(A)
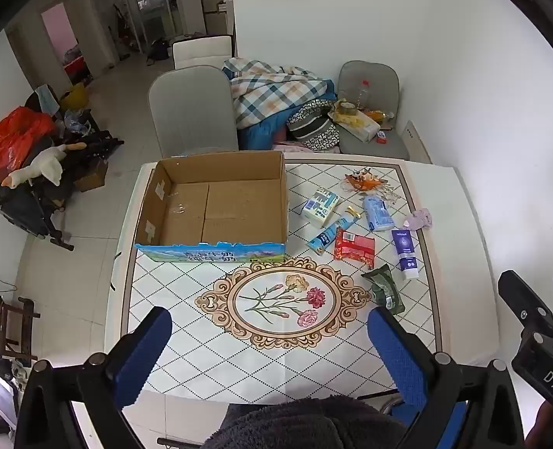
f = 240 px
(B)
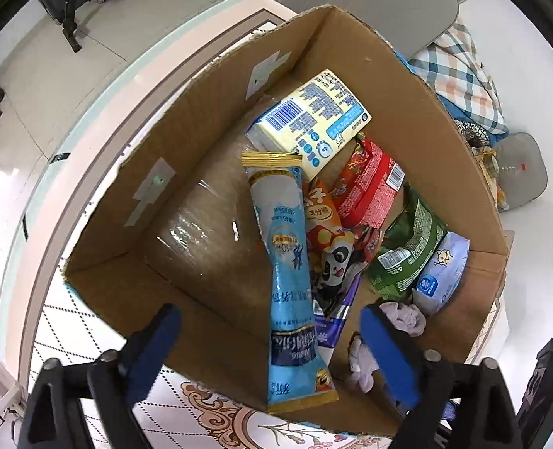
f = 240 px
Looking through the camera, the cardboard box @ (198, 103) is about 11.2 centimetres away.
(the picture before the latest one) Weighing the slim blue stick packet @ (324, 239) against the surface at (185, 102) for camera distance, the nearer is the slim blue stick packet @ (324, 239).
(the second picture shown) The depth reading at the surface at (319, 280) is 16.6 centimetres.
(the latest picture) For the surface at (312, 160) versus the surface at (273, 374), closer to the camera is the surface at (273, 374).
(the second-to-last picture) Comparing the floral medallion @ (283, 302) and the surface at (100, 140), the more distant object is the surface at (100, 140).
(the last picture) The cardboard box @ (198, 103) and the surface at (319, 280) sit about 14.0 centimetres from each other.
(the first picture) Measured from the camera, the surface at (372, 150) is 110.8 centimetres away.
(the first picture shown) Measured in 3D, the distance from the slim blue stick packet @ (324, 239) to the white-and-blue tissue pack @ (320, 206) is 7.8 centimetres.
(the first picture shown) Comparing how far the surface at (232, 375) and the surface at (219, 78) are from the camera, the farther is the surface at (219, 78).
